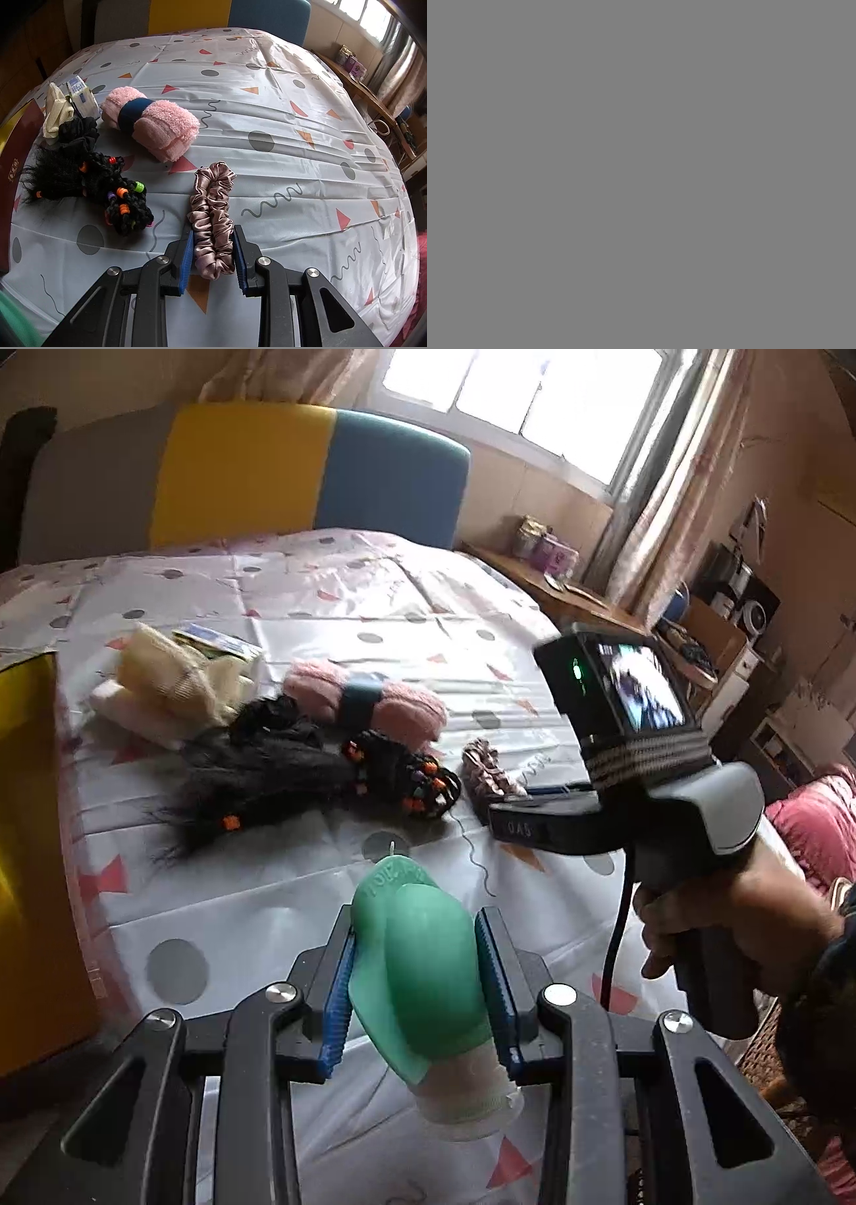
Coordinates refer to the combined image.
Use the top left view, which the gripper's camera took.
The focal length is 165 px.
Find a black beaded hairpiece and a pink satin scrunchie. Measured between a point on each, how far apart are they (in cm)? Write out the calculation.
Black beaded hairpiece: at (88, 176), depth ≈ 10.2 cm
Pink satin scrunchie: at (214, 207), depth ≈ 11.7 cm
Gap across the image ≈ 10.1 cm
Depth gap = 11.7 - 10.2 = 1.5 cm
Straight-line distance = √(gap across the image² + depth gap²) = √(10.1² + 1.5²) = 10.2 cm
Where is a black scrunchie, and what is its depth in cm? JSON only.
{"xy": [77, 128], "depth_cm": 11.5}
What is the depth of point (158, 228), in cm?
11.9
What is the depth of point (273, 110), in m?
0.200
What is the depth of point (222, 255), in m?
0.102
